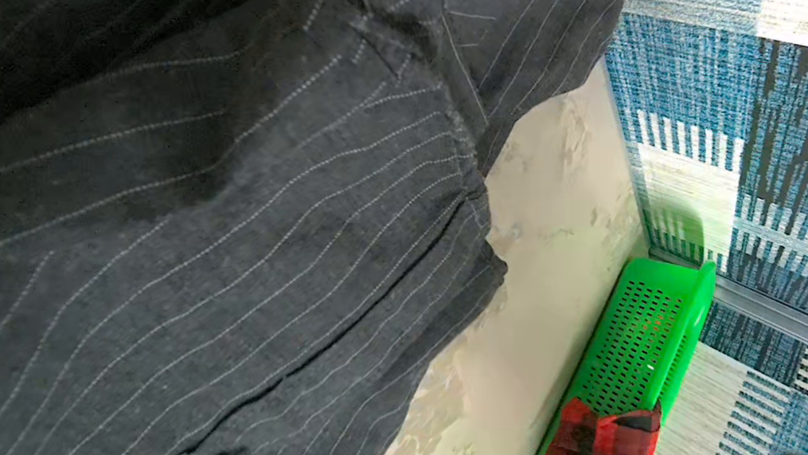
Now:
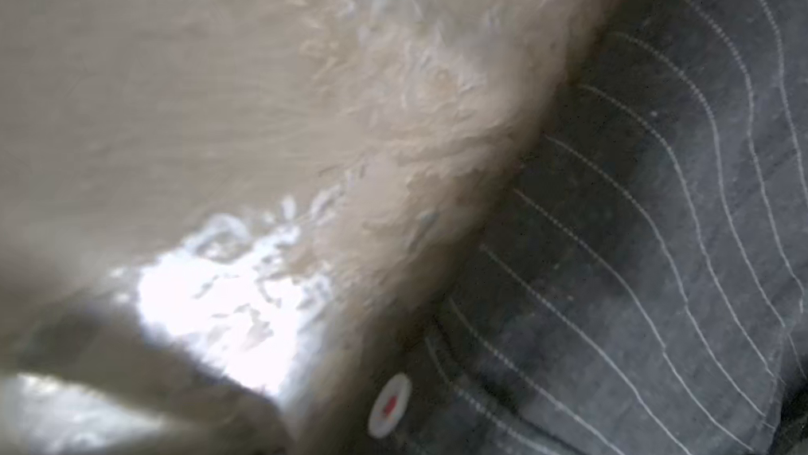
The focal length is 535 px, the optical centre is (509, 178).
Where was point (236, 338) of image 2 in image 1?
out of view
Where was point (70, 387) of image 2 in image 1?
out of view
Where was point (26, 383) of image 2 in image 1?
out of view
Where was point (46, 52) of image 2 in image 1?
out of view
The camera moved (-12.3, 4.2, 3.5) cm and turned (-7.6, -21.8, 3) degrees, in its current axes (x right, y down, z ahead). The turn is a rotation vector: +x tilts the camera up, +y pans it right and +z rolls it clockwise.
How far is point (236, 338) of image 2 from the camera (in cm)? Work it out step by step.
In image 1: out of view, so can't triangulate
Depth by eye ~ 8.8 cm
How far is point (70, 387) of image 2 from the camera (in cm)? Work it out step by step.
In image 1: out of view, so can't triangulate
Depth by eye ~ 7.5 cm
